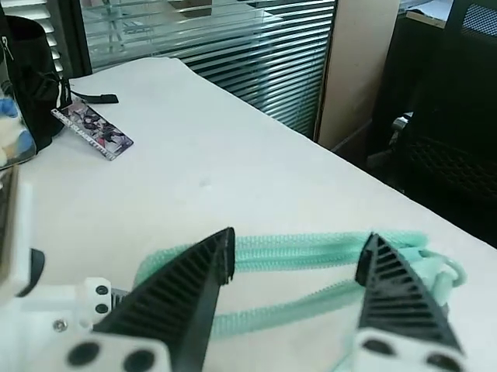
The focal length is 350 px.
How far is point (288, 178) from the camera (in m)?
0.479
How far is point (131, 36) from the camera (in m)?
0.715
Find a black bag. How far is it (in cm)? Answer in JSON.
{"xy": [30, 70], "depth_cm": 42.6}
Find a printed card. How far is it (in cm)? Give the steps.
Location: (93, 131)
Endpoints: (67, 107), (123, 152)
Apparent span = sqrt((123 - 67)**2 + (152 - 107)**2) = 72 px
Actual span ~ 9.5 cm
Depth = focal length * actual span / apparent span = 350 * 9.5 / 72 = 46.2 cm
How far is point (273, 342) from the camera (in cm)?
31.2
